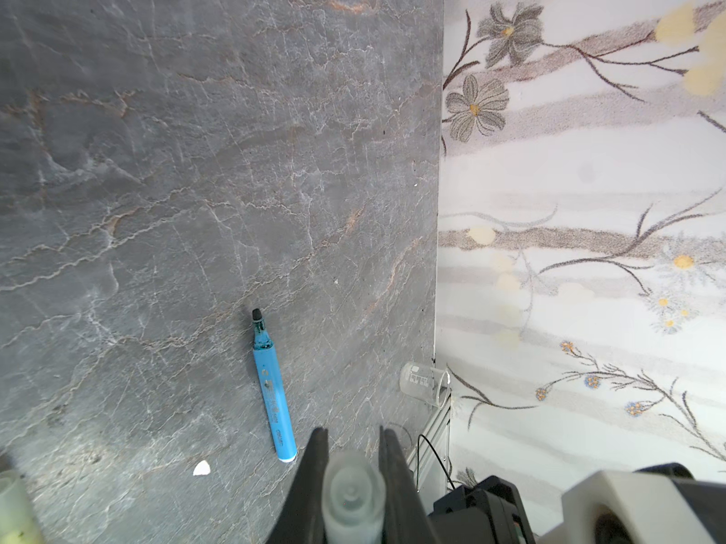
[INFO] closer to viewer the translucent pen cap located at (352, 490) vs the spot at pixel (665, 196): The translucent pen cap located at (352, 490)
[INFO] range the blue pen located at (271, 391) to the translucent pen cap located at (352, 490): 16 cm
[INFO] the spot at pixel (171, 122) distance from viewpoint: 15 cm
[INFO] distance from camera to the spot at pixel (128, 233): 14 cm
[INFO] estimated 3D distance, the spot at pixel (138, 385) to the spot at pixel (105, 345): 3 cm
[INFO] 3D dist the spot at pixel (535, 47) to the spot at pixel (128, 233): 59 cm
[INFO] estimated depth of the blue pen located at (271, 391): 21 cm
